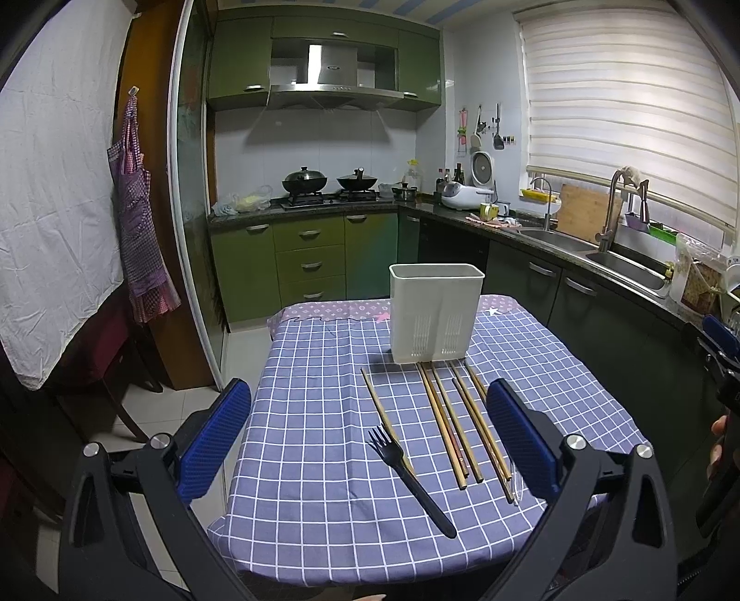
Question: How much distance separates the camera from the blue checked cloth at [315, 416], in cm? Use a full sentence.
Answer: The blue checked cloth at [315, 416] has a depth from the camera of 37.2 cm.

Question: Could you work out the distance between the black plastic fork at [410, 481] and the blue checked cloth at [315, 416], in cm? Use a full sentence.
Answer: In the real scene, the black plastic fork at [410, 481] and the blue checked cloth at [315, 416] are separated by 16.1 cm, point to point.

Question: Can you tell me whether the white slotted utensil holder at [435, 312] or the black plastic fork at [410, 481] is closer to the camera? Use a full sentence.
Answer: Of the white slotted utensil holder at [435, 312] and the black plastic fork at [410, 481], nearest the camera position is the black plastic fork.

